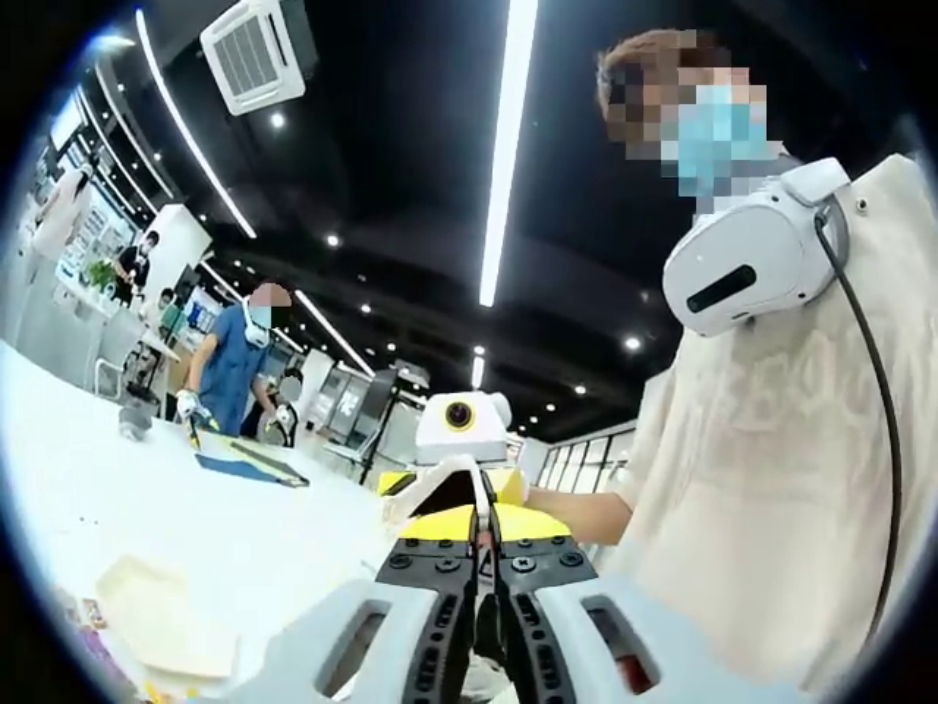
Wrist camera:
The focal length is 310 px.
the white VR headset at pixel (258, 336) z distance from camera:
49.9 inches
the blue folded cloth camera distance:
32.0 inches
